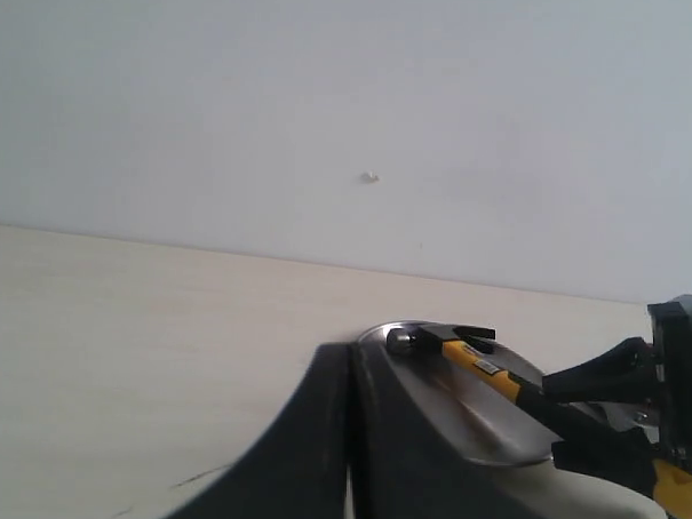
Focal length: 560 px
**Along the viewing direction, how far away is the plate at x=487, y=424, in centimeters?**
48.2 centimeters

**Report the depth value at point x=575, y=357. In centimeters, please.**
63.2 centimeters

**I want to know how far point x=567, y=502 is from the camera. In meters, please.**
0.421 meters

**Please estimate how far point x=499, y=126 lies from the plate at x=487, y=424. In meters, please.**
0.363 meters

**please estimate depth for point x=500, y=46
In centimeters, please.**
63.2 centimeters

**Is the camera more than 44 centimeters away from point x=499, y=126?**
Yes

